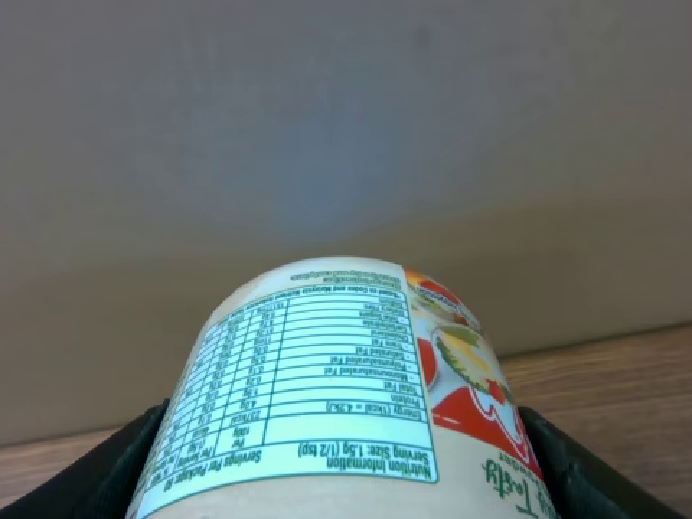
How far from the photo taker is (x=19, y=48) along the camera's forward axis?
144 millimetres

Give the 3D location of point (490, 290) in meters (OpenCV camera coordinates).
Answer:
(0.078, 0.017, 0.252)

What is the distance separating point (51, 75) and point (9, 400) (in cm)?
20.5

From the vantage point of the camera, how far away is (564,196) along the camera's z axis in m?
0.213

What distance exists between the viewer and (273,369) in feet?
0.230

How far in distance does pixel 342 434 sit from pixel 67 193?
0.169m

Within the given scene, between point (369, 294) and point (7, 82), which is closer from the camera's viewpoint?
point (369, 294)

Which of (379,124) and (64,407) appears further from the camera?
(64,407)

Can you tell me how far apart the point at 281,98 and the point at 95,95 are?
0.063 m

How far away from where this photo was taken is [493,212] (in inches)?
8.43

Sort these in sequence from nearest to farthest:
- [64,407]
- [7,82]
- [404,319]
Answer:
[404,319], [7,82], [64,407]

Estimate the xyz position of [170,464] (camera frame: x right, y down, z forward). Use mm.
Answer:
(-25, 29, 66)

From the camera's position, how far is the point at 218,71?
0.156 meters

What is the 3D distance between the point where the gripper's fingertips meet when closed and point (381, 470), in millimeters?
40

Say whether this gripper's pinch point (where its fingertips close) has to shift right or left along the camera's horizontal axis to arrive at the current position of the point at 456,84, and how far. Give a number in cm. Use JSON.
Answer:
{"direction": "right", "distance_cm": 4.1}

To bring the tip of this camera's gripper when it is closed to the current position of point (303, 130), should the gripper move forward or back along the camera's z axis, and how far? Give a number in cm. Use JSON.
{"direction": "forward", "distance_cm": 8.0}

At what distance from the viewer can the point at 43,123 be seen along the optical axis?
0.161m

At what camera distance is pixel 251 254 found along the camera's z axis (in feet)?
0.701

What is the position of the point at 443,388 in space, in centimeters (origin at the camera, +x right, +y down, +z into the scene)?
(1.4, 1.9, 6.9)

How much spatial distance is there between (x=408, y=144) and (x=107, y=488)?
0.155 metres

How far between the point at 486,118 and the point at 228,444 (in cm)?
16.0

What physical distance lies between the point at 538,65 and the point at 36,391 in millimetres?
300

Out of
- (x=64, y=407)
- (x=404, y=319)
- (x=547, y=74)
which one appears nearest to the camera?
(x=404, y=319)

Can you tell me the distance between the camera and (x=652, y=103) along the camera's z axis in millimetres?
185

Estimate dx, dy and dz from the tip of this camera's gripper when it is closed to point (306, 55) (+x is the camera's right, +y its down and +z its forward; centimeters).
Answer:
(-1.3, -10.3, 6.2)

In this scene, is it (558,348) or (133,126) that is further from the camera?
(558,348)

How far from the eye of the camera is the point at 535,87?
17.5 centimetres
